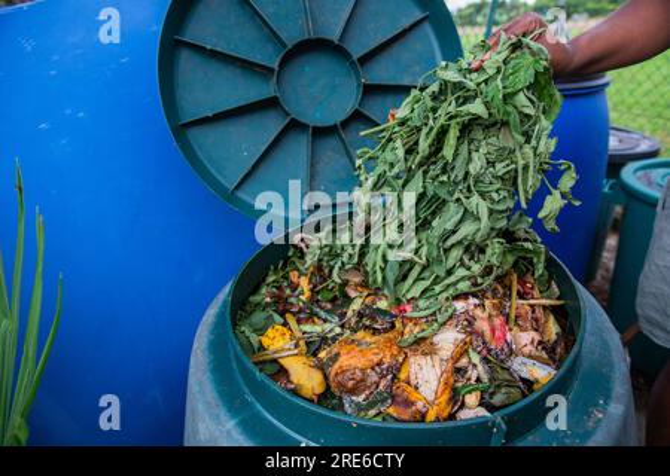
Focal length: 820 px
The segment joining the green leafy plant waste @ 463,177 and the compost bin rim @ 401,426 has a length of 36 cm.
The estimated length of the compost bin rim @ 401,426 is 41 cm.
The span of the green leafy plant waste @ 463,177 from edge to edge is 29 cm.
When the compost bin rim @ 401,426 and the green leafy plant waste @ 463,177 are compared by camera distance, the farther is the green leafy plant waste.
